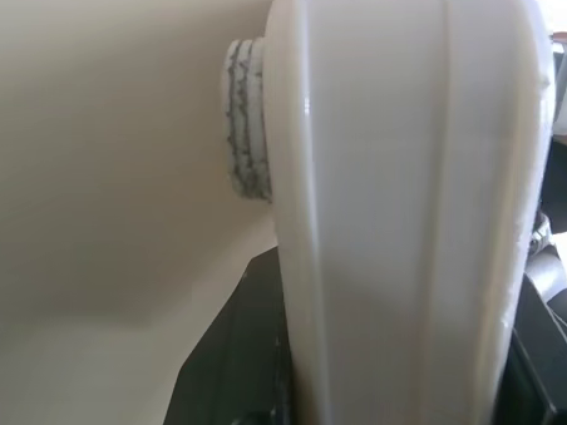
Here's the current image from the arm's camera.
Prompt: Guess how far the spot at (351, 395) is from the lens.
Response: The depth is 6.0 cm.

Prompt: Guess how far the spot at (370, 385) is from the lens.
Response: The depth is 6.0 cm.

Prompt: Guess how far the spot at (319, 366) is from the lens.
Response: The depth is 6.0 cm.

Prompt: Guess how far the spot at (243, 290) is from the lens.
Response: The depth is 7.3 cm.

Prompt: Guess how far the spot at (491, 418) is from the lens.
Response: The depth is 6.0 cm.

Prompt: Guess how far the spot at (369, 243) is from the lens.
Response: The depth is 5.7 cm.

